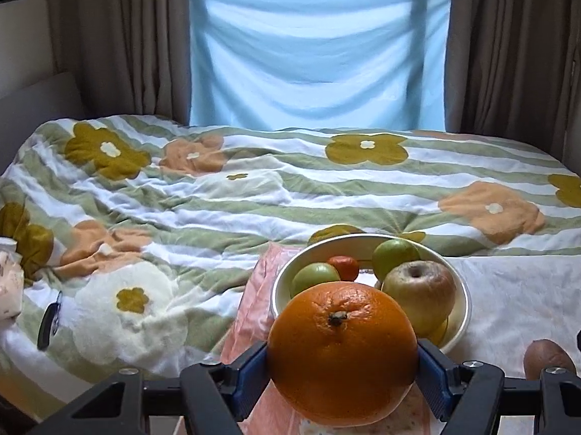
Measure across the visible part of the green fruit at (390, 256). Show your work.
Real size ≈ 5.1 cm
Edge pixels: (373, 267), (412, 244)
Apparent size = √((412 - 373)² + (267 - 244)²) = 45 px
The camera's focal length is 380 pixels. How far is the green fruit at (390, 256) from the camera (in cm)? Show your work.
Distance = focal length × real size / apparent size = 380 × 5.1 / 45 = 43.1 cm
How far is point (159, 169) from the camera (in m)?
1.117
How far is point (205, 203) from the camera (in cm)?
98.0
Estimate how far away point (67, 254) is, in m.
0.746
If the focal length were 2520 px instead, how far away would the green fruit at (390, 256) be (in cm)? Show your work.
Distance = focal length × real size / apparent size = 2520 × 5.1 / 45 = 285.6 cm
